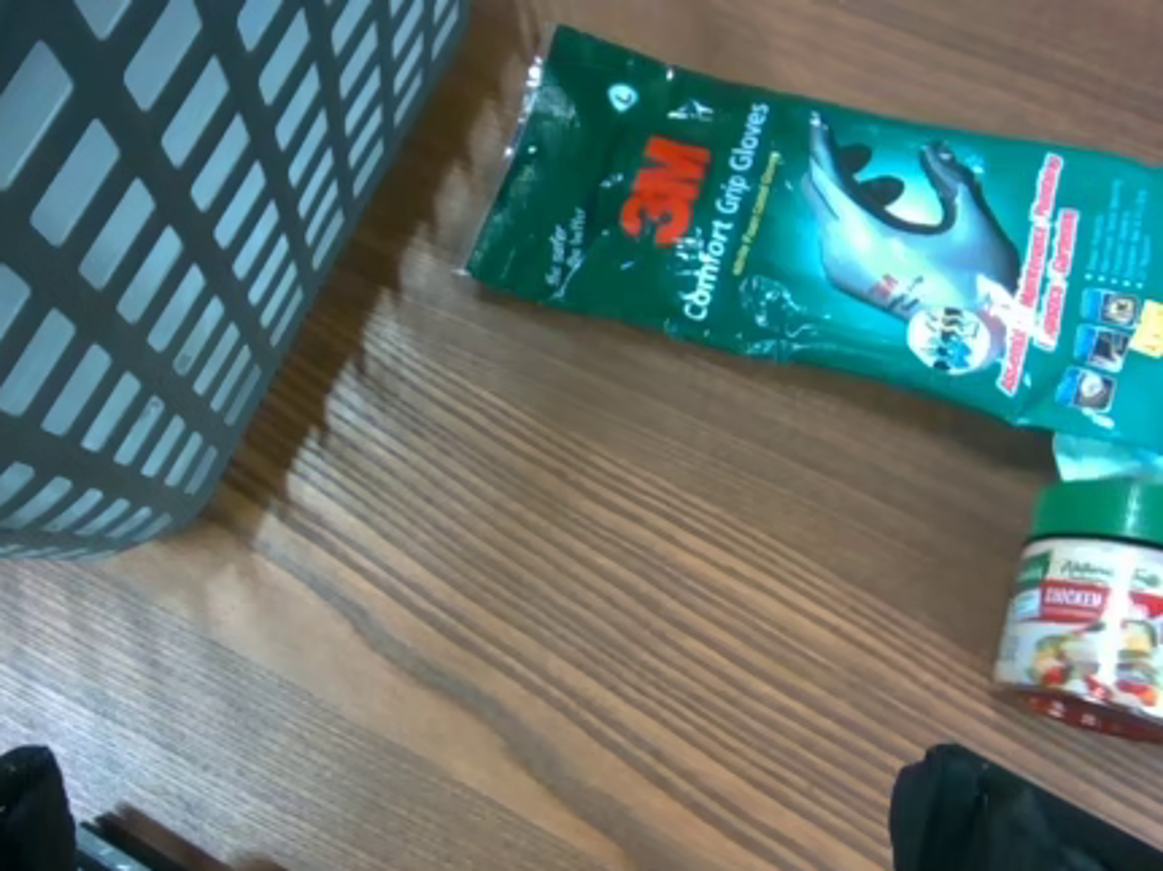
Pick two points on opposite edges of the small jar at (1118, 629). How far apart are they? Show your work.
Actual span ≈ 9.7 cm
Edge pixels: (1094, 729), (1155, 486)
Span in pixels = √((1155 − 1094)² + (729 − 486)²) = 251 px
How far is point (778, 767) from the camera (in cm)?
35.6
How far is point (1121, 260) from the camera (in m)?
0.354
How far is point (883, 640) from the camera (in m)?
0.365
